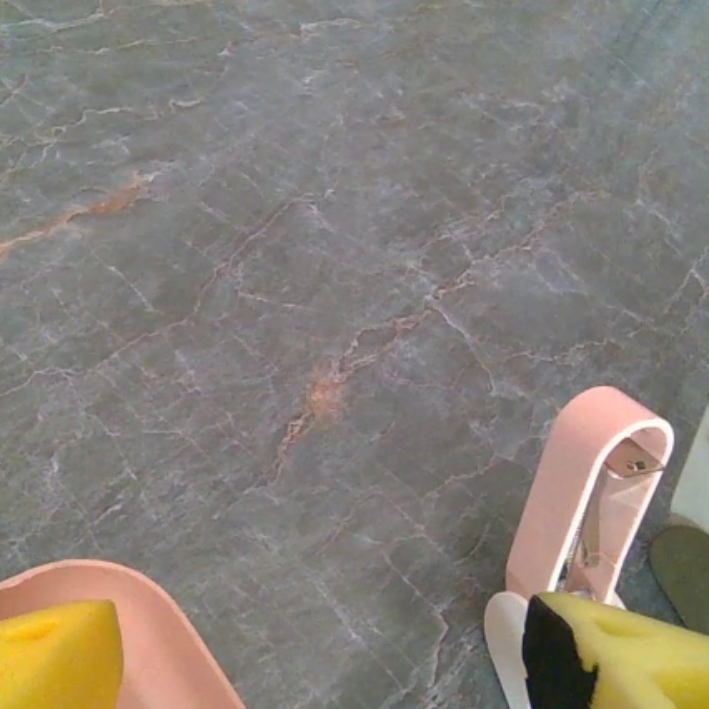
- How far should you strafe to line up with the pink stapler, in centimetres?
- Right by 5.9 centimetres
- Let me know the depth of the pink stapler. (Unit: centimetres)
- 13.5 centimetres
